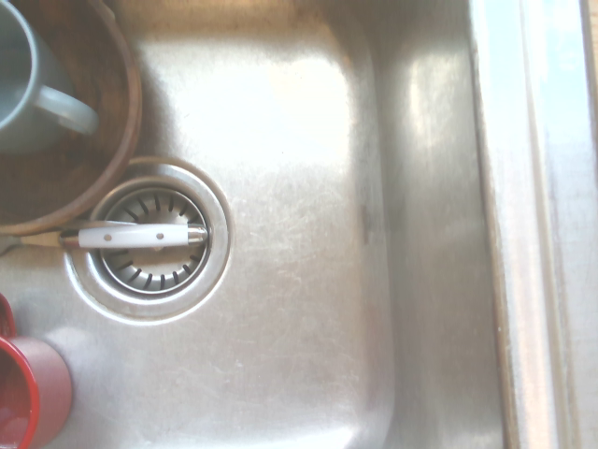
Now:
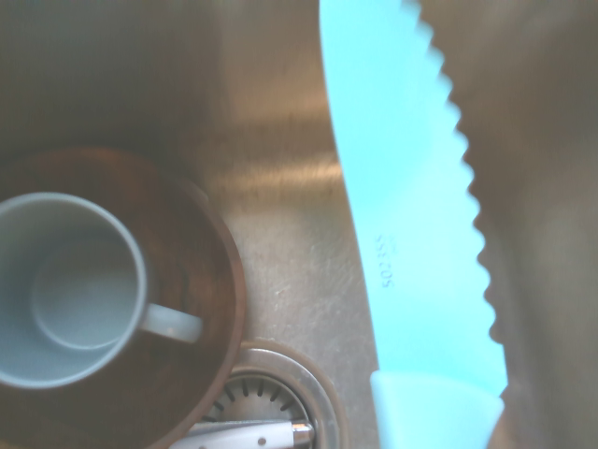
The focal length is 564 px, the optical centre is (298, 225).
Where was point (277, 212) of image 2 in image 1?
[187, 42]
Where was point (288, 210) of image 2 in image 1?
[197, 40]
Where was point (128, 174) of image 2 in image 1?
out of view
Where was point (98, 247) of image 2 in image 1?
[21, 60]
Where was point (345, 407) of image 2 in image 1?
[236, 216]
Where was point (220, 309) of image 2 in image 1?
[123, 117]
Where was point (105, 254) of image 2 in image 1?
[26, 67]
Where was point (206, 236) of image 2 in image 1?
[111, 49]
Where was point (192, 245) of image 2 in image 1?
[103, 61]
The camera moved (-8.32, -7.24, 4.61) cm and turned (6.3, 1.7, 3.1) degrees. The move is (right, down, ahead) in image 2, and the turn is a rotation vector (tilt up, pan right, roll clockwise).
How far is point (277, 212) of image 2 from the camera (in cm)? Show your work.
Match in image 1: (187, 42)
Lens distortion: small
Without the rotation = (187, 42) rotated by (-6.3, -1.7, -3.1) degrees = (165, 114)
Parallax in x = 165 − 277 = -112 px
Pixels from centre = 165 − 298 = -133 px
Depth = (focal length × move right − pixels from centre × move ahead) ÷ parallax = (564 × (-8.32) − (-133) × 4.61) ÷ (-112) = (-4692.48 − (-613.13)) ÷ (-112) = -4079.35 ÷ (-112) = 36.4 cm
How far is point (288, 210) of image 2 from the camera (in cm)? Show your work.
Match in image 1: (197, 40)
Lens distortion: small
Without the rotation = (197, 40) rotated by (-6.3, -1.7, -3.1) degrees = (175, 112)
Parallax in x = 175 − 288 = -113 px
Pixels from centre = 175 − 298 = -123 px
Depth = (focal length × move right − pixels from centre × move ahead) ÷ parallax = (564 × (-8.32) − (-123) × 4.61) ÷ (-113) = (-4692.48 − (-567.03)) ÷ (-113) = -4125.45 ÷ (-113) = 36.5 cm
